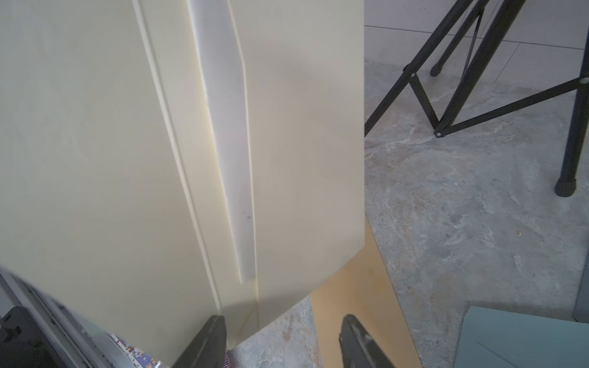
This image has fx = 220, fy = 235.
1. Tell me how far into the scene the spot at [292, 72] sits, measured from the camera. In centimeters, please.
Approx. 10 centimeters.
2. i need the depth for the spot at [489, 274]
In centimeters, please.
Approx. 30 centimeters.
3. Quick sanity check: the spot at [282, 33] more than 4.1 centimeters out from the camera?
Yes.
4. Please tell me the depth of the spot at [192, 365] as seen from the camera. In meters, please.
Approx. 0.06 meters.
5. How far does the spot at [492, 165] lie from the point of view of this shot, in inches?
Approx. 15 inches.
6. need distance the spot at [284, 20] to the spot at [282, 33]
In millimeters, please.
Approx. 5 millimeters.
